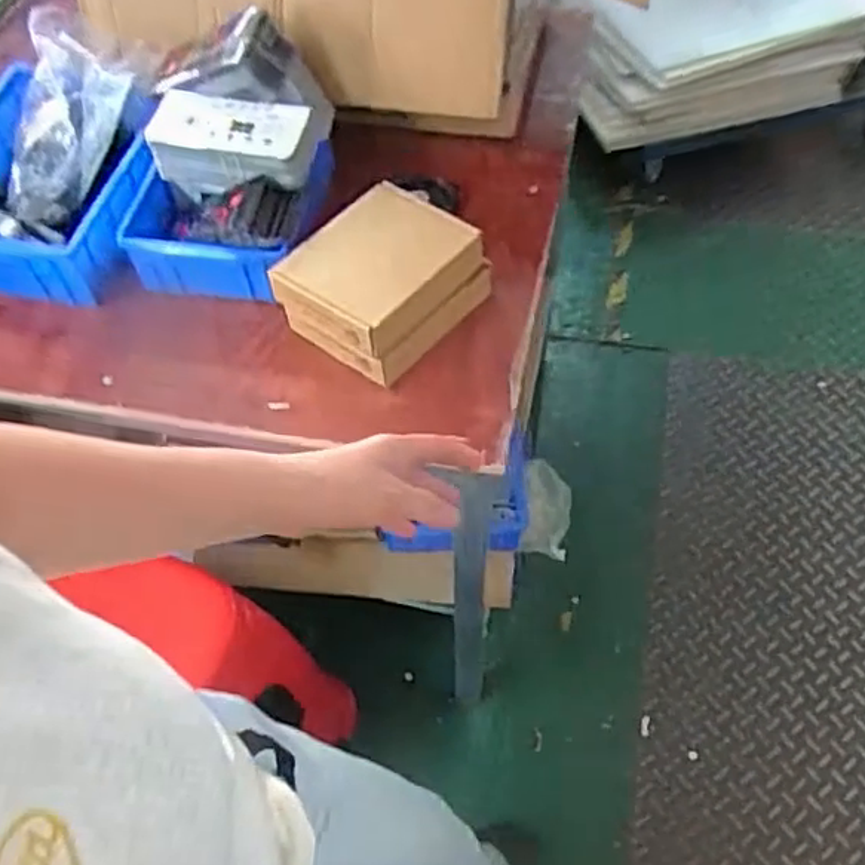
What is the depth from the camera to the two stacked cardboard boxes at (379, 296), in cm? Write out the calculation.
Edge pixels: (313, 345), (455, 215)
Physical size across the line of sight ≈ 19.4 cm
Size in the image = √((455 − 313)² + (345 − 215)²) = 193 px
Focal length ≈ 870 px
Depth = focal length × physical size / size in the image = 870 × 19.4 / 193 = 87.5 cm
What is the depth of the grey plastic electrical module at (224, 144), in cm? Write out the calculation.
Edge pixels: (144, 137), (314, 158)
Physical size across the line of sight ≈ 17.6 cm
Size in the image = √((314 − 144)² + (158 − 137)²) = 171 px
Depth = focal length × physical size / size in the image = 870 × 17.6 / 171 = 89.5 cm
